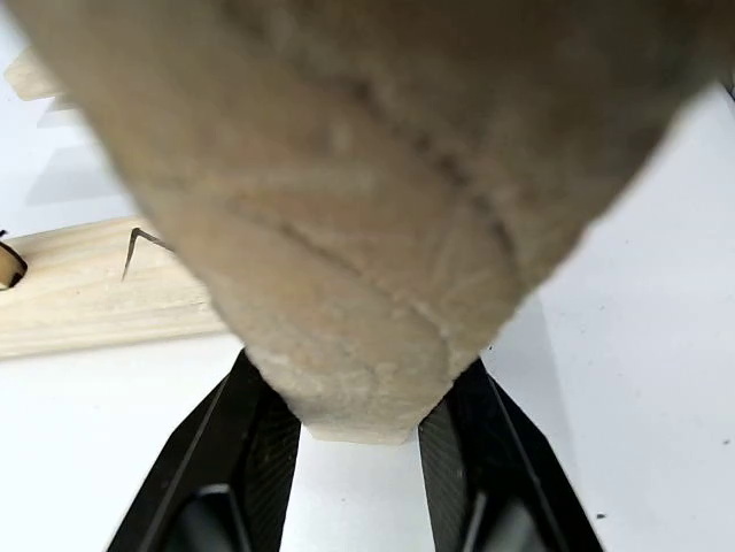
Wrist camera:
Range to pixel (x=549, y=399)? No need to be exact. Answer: Pixel (x=549, y=399) sits about 12cm away.
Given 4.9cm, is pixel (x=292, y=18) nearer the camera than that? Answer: yes
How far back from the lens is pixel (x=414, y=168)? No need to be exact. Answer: Its depth is about 3cm.
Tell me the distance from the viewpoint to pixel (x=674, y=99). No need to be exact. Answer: About 3cm.
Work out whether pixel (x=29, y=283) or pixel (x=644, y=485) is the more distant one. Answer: The more distant is pixel (x=29, y=283).
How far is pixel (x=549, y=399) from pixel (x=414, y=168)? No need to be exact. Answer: The distance is about 11cm.
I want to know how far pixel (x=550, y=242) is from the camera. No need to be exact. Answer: Pixel (x=550, y=242) sits about 4cm away.
